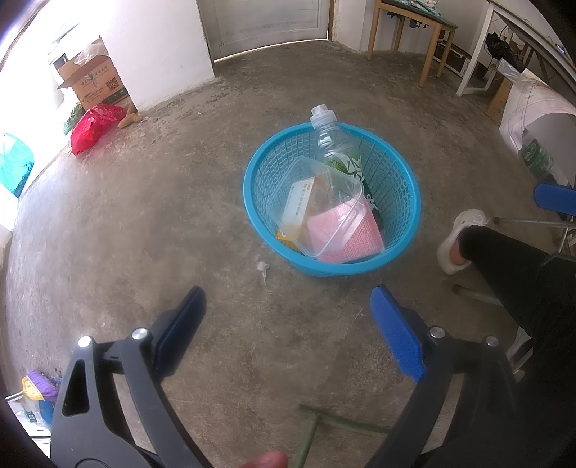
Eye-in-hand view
Operator: Give me the depth of the bare concrete floor @ (144, 223). Answer in millimeters. No need to be exact. Answer in JSON.
Robot: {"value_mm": 516}
Operator: Depth-wise, which is further back, the spot at pixel (440, 347) or the spot at pixel (356, 86)? Answer in JSON.
Robot: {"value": "spot at pixel (356, 86)"}
Operator: camera to the spot at pixel (201, 387) distance pls
Answer in millimeters. No need to be exact. Answer in JSON.
Robot: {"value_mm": 354}
